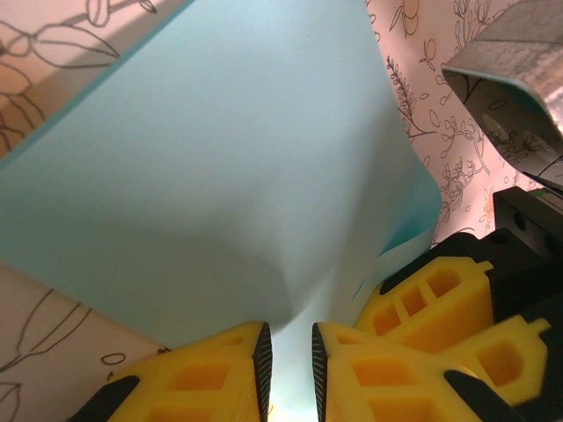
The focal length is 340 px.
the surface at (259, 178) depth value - 3.2 inches.
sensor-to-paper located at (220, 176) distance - 3.0 inches.
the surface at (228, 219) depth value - 3.1 inches.
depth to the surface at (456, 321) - 4.3 inches.
